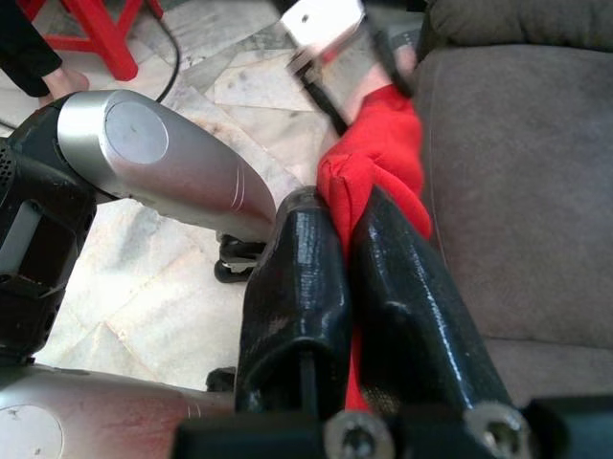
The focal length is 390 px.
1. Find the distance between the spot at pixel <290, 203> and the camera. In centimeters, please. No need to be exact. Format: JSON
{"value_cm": 7}
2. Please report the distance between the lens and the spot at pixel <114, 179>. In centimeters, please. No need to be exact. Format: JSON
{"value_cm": 29}
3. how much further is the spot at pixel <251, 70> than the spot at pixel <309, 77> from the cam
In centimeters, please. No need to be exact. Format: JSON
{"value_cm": 82}
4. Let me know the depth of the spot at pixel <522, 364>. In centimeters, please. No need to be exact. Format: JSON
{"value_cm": 42}
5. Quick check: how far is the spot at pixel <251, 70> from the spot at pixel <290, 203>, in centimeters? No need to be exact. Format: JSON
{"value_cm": 109}
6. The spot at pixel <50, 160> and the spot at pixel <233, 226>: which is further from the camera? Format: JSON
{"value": "spot at pixel <233, 226>"}
